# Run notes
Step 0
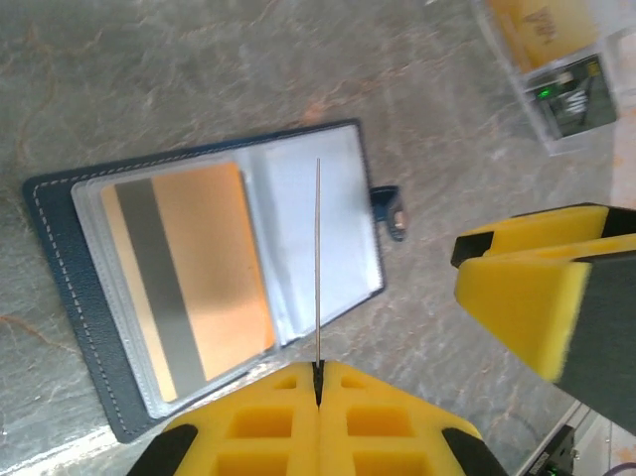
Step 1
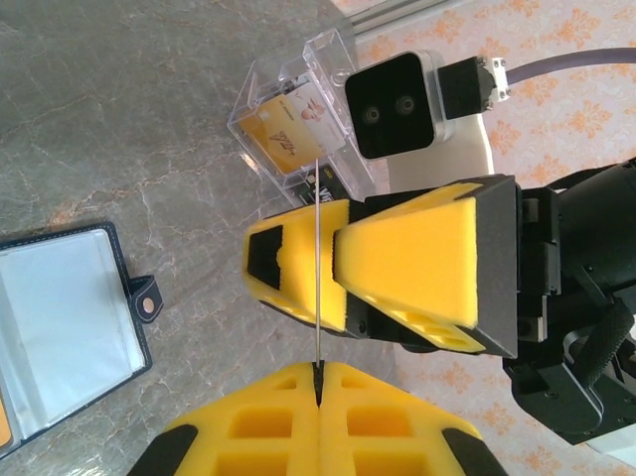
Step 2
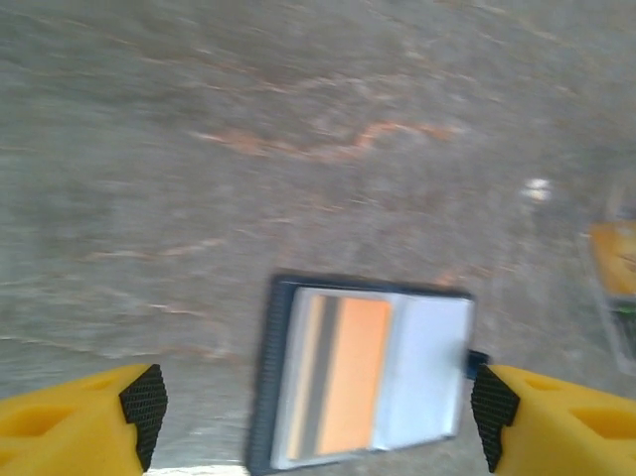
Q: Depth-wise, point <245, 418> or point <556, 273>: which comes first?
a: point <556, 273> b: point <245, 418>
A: b: point <245, 418>
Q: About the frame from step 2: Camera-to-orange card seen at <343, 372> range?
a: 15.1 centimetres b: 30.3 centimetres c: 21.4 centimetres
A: c: 21.4 centimetres
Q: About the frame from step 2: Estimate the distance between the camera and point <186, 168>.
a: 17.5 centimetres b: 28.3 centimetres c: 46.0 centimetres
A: a: 17.5 centimetres
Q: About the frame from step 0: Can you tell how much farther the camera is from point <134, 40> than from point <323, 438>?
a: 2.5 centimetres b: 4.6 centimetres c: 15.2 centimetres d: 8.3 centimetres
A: d: 8.3 centimetres
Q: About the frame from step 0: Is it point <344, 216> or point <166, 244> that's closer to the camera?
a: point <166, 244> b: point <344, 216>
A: a: point <166, 244>
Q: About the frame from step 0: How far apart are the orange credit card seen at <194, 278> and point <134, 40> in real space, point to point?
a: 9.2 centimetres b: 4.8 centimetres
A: a: 9.2 centimetres
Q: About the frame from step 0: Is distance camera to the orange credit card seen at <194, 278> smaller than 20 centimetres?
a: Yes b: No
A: a: Yes
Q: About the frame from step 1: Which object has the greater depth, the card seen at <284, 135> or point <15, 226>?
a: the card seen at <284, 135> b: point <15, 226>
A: a: the card seen at <284, 135>
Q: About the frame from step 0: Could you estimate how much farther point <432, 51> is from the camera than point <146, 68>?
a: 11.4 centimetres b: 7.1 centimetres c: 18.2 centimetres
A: a: 11.4 centimetres
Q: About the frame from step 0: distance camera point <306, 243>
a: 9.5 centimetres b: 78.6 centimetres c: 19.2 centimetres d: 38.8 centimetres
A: c: 19.2 centimetres
